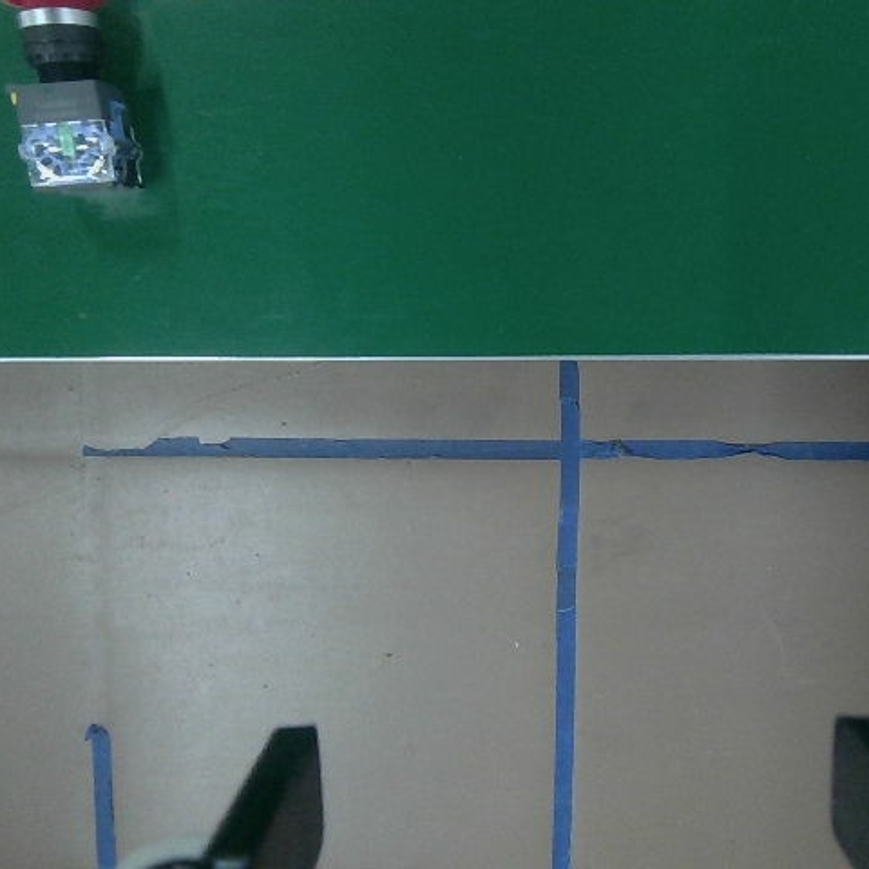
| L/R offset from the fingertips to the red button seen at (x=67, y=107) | left: 186 mm |
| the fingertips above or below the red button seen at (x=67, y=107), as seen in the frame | below |
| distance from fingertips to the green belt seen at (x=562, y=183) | 253 mm |
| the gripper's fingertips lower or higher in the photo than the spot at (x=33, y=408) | lower |
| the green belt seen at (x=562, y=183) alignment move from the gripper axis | right: 10 mm, then up: 141 mm |
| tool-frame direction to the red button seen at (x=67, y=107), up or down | up |
